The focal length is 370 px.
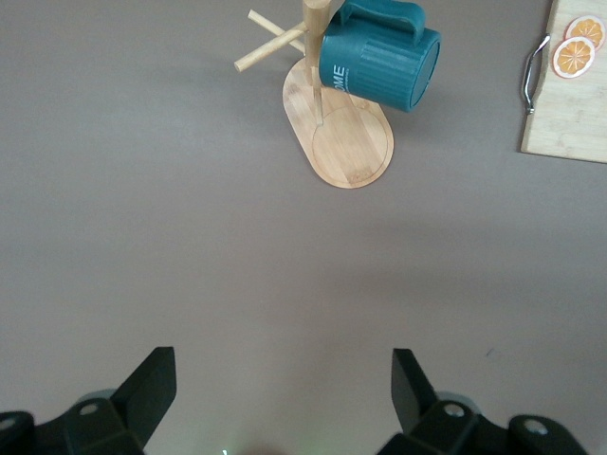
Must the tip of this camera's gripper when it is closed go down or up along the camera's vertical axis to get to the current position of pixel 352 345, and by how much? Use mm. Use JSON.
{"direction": "down", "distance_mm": 140}

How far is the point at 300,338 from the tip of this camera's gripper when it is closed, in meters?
0.502

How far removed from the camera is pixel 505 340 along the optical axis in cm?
64.7

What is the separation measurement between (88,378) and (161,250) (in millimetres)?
285

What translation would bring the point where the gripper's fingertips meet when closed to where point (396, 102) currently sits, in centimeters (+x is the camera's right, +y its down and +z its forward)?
(10.0, -19.0, 20.1)

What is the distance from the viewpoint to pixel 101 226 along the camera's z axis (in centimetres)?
61.8

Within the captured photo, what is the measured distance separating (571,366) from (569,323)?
0.270ft

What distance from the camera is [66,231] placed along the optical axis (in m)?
0.620

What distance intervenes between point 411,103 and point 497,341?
1.607ft

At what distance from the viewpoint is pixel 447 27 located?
562 mm

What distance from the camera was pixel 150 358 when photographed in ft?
0.452

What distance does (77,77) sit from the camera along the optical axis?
57.8 cm

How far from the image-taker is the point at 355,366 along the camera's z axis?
2.158ft

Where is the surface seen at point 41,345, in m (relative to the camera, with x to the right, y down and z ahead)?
(-0.478, 0.206, 0.656)

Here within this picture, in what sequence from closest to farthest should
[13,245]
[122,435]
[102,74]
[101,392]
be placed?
[122,435], [102,74], [13,245], [101,392]

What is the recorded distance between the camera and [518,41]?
0.564 meters

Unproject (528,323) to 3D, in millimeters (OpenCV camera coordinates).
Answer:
(391, 162, 641)

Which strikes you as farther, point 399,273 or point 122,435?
point 399,273

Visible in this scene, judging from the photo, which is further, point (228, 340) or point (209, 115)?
point (228, 340)

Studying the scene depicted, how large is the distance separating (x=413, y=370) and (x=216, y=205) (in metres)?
0.525

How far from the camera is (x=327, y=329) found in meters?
0.646

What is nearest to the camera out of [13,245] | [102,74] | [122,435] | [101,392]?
[122,435]

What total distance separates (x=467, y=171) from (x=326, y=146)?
0.766 feet

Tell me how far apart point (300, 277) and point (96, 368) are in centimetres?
41.0

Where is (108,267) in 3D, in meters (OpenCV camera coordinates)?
(-0.341, 0.063, 0.631)

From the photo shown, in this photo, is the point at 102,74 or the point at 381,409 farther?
the point at 381,409

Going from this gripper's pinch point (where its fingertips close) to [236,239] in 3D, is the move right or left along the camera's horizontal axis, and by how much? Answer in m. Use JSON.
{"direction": "left", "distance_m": 0.107}
